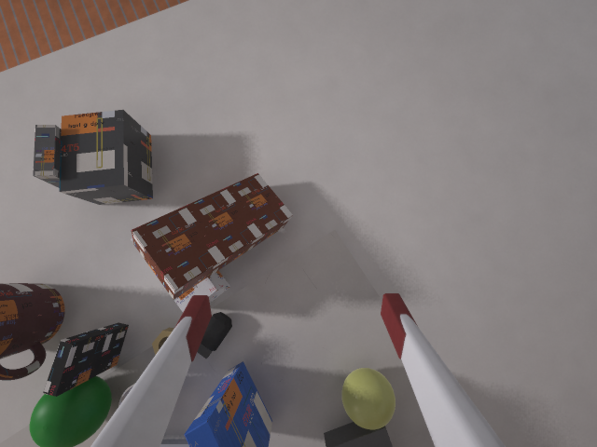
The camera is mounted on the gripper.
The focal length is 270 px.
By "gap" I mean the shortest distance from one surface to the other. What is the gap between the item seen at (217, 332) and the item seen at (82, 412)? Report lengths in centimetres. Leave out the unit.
9.6

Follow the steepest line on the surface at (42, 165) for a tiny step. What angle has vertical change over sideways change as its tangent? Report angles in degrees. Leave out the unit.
11

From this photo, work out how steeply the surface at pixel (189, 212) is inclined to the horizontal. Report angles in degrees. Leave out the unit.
31

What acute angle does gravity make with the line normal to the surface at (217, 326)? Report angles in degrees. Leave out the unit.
1

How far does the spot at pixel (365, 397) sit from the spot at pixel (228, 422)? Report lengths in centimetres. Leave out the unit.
13.5

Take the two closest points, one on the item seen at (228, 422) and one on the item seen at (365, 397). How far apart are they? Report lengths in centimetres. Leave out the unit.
8.4

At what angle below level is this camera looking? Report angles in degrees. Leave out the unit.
80

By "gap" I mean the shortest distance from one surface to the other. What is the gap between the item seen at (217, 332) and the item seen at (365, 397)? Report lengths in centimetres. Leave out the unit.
14.3

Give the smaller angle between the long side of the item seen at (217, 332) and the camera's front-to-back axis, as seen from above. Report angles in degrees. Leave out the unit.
33

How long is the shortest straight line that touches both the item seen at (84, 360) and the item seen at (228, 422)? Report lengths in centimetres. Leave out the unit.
13.4

